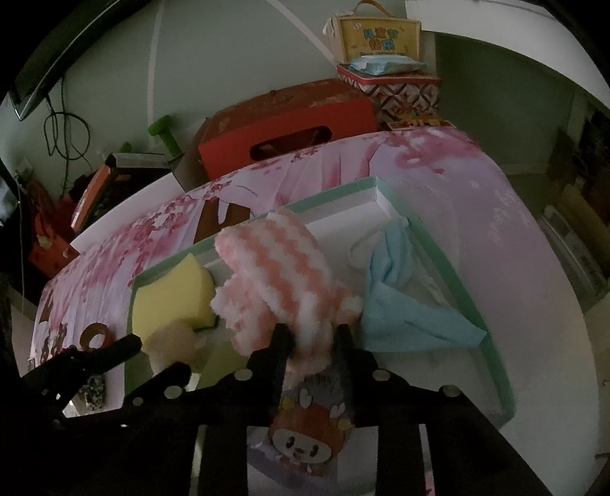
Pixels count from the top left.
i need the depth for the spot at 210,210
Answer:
About 29.3 cm
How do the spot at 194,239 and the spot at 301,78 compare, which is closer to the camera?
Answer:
The spot at 194,239
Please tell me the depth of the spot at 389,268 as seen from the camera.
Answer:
About 12.9 cm
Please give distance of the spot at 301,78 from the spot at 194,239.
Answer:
About 51.5 cm
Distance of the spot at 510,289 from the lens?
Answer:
About 14.4 cm
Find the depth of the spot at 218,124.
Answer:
About 39.8 cm
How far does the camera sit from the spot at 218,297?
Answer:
About 13.3 cm
